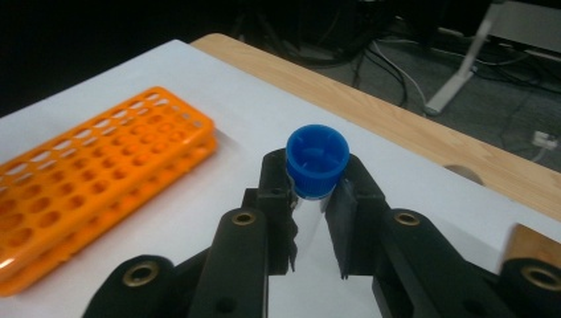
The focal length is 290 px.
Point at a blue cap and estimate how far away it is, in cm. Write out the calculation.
Position in the image: (316, 145)
Edges: (317, 125), (317, 198)
Apparent size = 198 - 125 = 73 px
Actual size: about 2.3 cm
Distance from the camera = focal length * actual size / apparent size = 290 * 2.3 / 73 = 9.1 cm
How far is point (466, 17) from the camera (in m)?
1.74
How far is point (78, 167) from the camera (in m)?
0.30
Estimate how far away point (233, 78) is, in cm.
47.2
